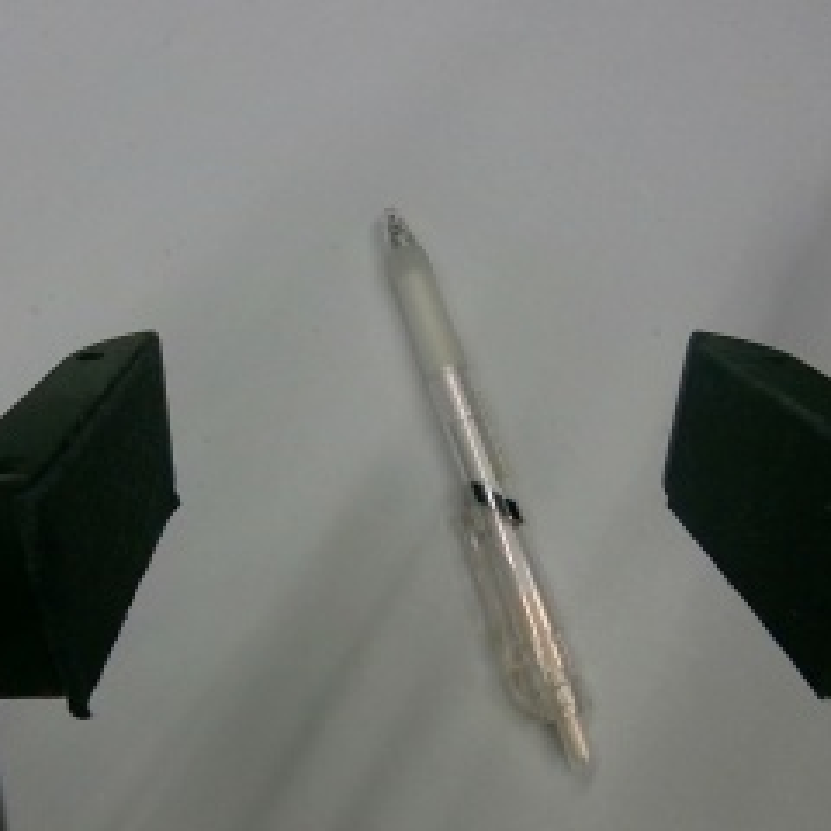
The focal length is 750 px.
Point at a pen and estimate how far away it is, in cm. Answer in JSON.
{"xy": [483, 472], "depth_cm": 19.3}
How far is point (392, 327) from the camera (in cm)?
20.8
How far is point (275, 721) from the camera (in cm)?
16.5
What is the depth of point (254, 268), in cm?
21.3
